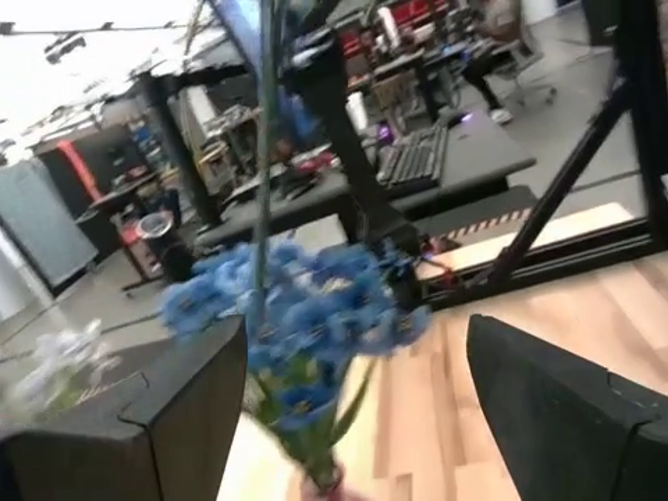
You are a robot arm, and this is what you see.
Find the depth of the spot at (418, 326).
0.241 m.

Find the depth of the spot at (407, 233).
0.639 m.

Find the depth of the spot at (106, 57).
4.749 m.

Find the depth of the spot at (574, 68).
5.057 m.

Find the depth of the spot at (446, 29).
4.159 m.

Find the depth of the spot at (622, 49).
0.523 m.

